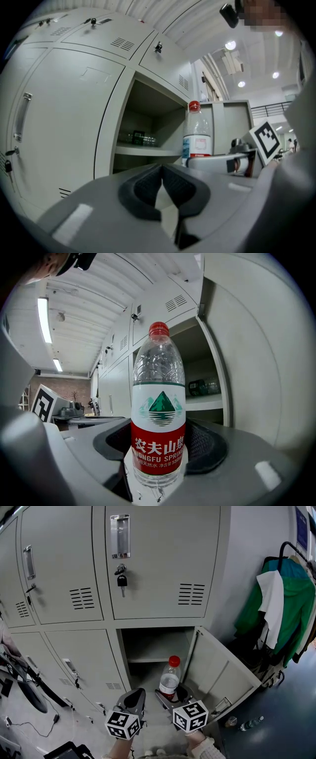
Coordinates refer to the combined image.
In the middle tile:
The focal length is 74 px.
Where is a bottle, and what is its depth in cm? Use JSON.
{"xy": [159, 401], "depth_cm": 6.1}
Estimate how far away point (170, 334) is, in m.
0.197
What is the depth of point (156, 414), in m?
0.059
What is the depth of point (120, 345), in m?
0.352
